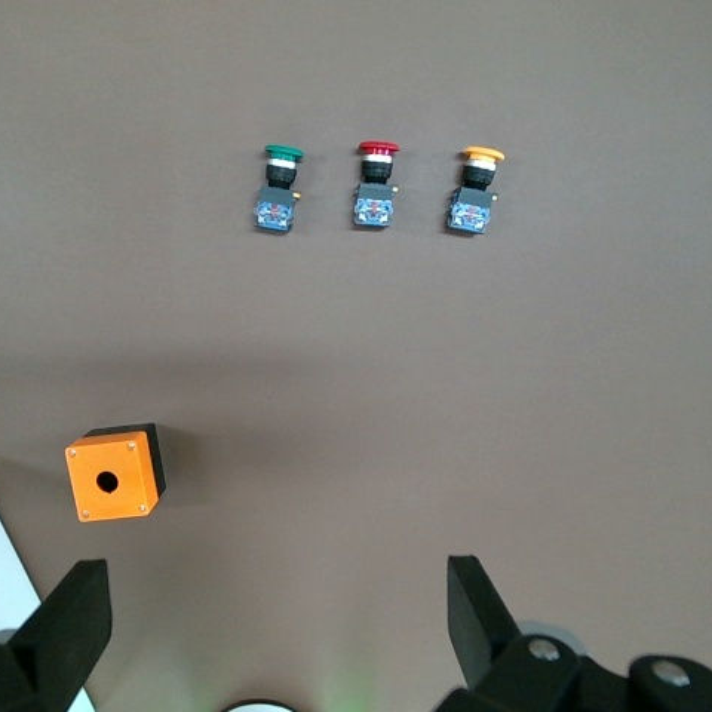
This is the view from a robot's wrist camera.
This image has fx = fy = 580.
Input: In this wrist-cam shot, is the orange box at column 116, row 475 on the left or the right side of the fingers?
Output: Left
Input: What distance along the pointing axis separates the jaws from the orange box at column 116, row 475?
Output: ~39.7 centimetres
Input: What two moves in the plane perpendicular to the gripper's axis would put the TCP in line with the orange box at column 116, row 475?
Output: Left: 18.3 centimetres, down: 10.3 centimetres
